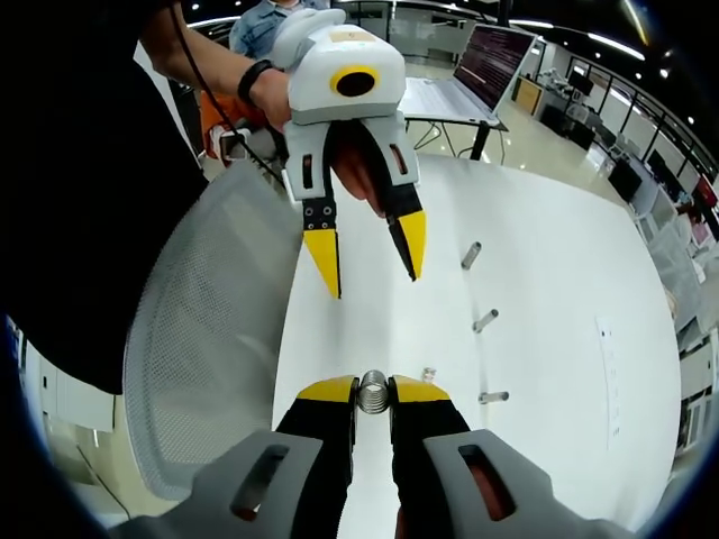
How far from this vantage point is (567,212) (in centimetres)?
45.5

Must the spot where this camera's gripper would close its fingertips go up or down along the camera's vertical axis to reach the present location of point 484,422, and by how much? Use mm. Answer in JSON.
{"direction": "down", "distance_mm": 130}

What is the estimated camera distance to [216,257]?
0.264 metres

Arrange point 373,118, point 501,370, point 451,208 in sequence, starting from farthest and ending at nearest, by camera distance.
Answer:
point 451,208 > point 501,370 > point 373,118

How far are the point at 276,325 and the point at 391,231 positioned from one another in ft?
0.911

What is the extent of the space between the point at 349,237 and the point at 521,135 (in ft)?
11.729

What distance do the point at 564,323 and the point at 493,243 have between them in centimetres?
20.0

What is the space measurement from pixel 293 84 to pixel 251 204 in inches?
9.47

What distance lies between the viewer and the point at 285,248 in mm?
379

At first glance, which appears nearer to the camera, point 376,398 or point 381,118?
point 376,398

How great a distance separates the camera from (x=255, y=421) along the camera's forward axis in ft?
0.864

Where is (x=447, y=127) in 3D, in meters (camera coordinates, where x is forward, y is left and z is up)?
(2.284, -0.916, 1.715)

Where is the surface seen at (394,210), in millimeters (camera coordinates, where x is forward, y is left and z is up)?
(156, -17, 43)

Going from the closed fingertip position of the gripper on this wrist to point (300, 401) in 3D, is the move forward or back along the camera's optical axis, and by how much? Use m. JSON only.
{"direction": "back", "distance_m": 0.046}

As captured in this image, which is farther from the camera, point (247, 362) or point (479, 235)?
point (479, 235)

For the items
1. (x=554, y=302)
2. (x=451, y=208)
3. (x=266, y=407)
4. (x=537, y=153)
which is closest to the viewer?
(x=266, y=407)

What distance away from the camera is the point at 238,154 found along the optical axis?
122.0 centimetres

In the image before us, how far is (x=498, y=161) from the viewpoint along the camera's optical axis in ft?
6.462

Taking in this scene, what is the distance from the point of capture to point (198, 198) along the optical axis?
22.9 centimetres

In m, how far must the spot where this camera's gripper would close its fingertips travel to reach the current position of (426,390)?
0.043

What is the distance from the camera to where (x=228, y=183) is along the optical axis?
10.36 inches

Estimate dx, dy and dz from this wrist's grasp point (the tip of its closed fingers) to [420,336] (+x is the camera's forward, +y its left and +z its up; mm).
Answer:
(178, -65, -20)

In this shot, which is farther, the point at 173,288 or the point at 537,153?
the point at 537,153

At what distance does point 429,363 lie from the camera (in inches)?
11.20

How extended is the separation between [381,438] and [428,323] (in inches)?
6.45

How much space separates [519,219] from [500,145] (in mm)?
2538

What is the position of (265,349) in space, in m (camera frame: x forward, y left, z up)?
(0.340, 0.164, -0.120)
